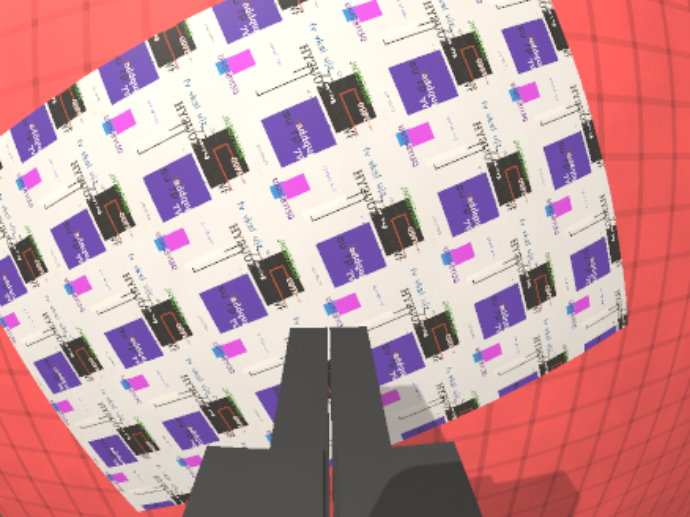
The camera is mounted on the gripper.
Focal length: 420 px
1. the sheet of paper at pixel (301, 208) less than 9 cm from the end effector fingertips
yes
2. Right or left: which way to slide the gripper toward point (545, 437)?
right
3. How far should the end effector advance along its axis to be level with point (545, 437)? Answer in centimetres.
5.5 cm
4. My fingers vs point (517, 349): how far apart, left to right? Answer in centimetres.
right by 9.0 cm
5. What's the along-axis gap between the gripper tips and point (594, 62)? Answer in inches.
2.2 in
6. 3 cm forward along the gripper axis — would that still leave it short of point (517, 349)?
yes
